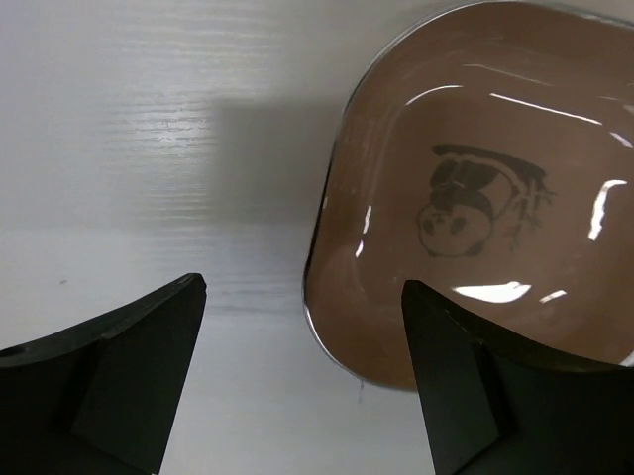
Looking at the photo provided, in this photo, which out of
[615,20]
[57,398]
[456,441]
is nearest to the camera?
[57,398]

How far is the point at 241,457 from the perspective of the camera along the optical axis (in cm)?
22.5

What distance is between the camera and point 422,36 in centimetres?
13.6

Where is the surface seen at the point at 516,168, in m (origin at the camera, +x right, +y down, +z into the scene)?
(0.083, -0.030, 0.160)

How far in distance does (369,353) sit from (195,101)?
0.124 metres

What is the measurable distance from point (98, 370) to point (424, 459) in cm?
21.1

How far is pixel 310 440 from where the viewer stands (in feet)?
0.724

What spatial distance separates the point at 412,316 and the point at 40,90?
0.160m

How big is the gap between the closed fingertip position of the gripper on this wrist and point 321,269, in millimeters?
12

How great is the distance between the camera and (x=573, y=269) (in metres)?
0.177

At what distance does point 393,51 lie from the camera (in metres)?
0.139

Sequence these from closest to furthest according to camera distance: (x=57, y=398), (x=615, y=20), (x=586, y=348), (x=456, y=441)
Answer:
(x=57, y=398), (x=456, y=441), (x=615, y=20), (x=586, y=348)

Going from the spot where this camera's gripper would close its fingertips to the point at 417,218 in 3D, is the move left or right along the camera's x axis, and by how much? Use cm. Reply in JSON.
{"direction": "right", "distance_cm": 4.9}

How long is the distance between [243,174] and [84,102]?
65 mm

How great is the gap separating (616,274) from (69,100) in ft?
0.776

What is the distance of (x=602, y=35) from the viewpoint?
0.135 metres

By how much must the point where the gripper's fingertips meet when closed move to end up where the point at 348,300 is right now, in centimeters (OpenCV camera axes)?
(2.0, 0.9, 2.1)

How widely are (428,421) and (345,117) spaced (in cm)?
11.0

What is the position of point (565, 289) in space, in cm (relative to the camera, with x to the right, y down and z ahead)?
(11.6, 2.3, 18.0)

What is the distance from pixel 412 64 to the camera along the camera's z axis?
0.469 ft

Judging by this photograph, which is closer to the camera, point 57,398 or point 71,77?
point 57,398

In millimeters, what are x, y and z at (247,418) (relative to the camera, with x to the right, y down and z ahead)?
(-38, 97, 212)

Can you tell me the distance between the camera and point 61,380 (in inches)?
2.77

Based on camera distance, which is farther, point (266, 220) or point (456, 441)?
point (266, 220)

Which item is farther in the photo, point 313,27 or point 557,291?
point 557,291

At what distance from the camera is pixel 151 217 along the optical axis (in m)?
0.165

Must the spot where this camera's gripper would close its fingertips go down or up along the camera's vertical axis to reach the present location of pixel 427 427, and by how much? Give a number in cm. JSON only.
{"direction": "down", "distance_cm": 3.9}
